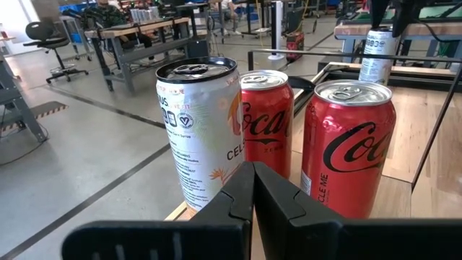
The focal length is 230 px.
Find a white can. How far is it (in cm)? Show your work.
Pixel: (198, 130)
Edges: (169, 140), (242, 123)
Size in the image = sqrt((242 - 169)**2 + (140 - 123)**2) = 75 px
Real size ~ 5.2 cm
Depth = focal length * real size / size in the image = 230 * 5.2 / 75 = 15.9 cm
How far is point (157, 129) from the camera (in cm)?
234.9
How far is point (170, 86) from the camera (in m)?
0.140
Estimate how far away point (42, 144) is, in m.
2.306
